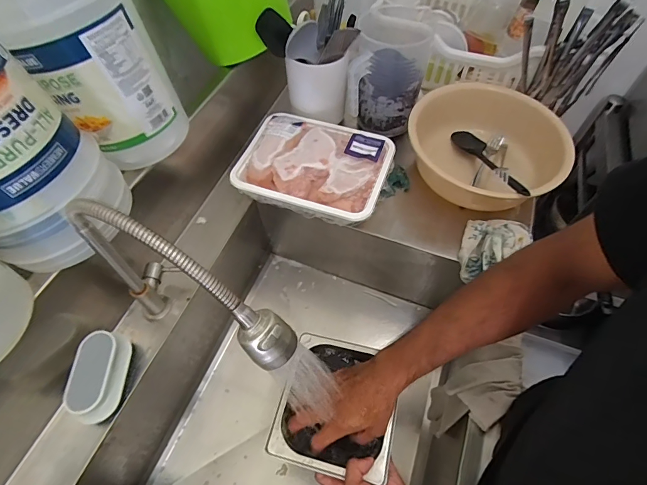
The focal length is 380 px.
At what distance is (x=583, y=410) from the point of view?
27.2 centimetres

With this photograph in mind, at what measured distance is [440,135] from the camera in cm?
74.8

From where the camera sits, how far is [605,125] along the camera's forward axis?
0.88 metres

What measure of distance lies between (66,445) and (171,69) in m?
0.66

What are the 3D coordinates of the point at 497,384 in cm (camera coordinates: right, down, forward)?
(22.8, 18.7, 49.5)

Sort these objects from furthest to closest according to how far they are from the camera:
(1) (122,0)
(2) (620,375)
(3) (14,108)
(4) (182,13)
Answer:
1. (4) (182,13)
2. (1) (122,0)
3. (3) (14,108)
4. (2) (620,375)

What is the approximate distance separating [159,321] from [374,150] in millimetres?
452

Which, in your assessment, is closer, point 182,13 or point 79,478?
point 79,478

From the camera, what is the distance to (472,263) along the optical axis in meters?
0.60

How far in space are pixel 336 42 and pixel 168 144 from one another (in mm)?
319

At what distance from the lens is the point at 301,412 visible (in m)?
0.50

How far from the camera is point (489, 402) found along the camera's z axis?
482 millimetres

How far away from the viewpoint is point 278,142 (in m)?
0.67

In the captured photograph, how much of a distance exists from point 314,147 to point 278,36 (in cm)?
18.4

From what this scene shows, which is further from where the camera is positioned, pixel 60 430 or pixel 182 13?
pixel 182 13

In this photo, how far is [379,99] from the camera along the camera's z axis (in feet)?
2.24

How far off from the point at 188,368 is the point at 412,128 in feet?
1.83

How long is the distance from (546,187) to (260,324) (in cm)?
48.8

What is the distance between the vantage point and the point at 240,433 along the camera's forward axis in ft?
2.19

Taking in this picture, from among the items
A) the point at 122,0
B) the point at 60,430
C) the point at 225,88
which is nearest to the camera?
the point at 122,0

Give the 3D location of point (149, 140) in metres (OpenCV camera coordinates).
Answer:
(-0.231, -0.136, 0.501)

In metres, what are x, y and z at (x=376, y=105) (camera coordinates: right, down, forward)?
(0.098, -0.253, 0.698)

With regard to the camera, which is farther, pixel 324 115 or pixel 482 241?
pixel 324 115
